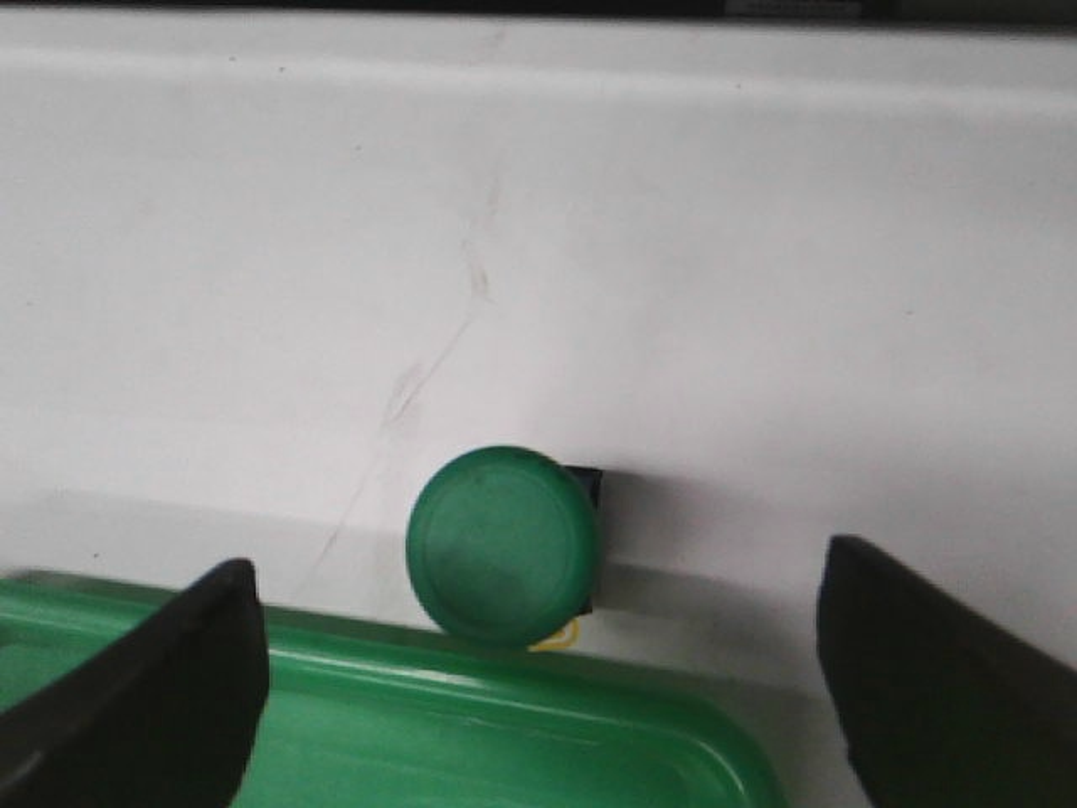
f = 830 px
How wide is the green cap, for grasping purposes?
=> 0.038 m
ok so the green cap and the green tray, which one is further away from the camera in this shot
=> the green tray
